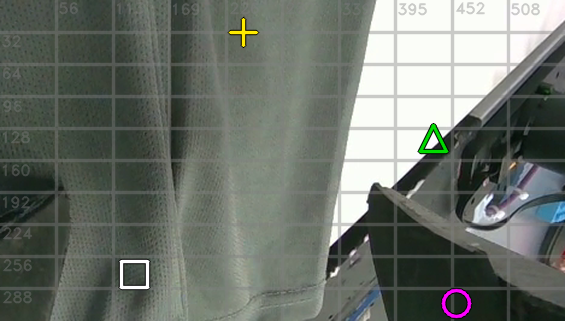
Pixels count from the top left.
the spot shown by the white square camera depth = 165 mm.
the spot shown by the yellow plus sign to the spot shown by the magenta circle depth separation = 68 mm.
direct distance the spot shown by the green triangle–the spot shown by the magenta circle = 257 mm.
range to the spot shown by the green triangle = 343 mm.
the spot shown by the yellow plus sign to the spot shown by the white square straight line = 85 mm.
